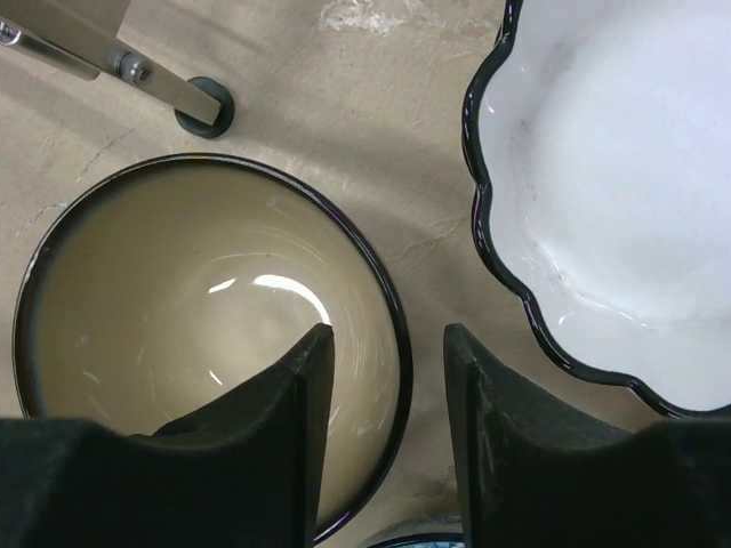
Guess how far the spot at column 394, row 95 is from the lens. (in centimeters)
Somewhere near 19.5 centimeters.
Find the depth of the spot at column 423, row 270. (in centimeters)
Estimated at 19.9 centimeters.
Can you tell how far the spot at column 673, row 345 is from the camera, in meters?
It's 0.144 meters away.
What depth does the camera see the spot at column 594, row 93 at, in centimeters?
About 15.3 centimeters.
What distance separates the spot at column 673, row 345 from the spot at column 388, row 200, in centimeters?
Estimated: 11.3 centimeters.
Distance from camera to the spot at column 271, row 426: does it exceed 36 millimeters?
Yes.
